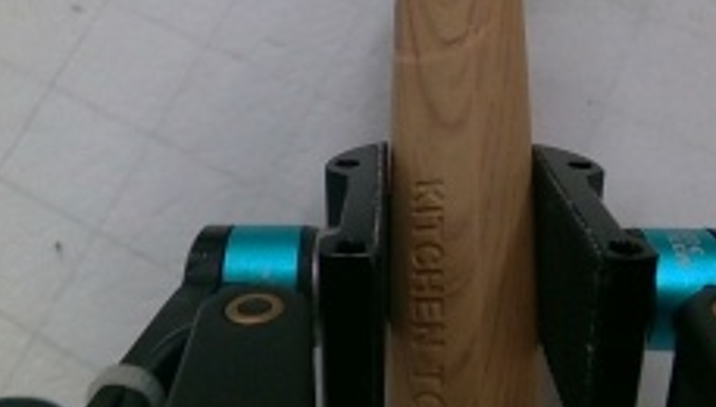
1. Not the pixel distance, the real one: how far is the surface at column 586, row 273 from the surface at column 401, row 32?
0.041 metres
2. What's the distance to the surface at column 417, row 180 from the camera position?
0.084 metres
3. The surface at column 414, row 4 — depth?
0.090 metres
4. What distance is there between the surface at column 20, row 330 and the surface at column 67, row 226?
0.019 metres
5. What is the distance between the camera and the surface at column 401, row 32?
0.091 metres
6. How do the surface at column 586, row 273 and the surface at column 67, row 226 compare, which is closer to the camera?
The surface at column 586, row 273
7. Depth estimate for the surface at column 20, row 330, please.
0.121 metres
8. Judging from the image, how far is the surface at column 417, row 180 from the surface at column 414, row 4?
0.024 metres
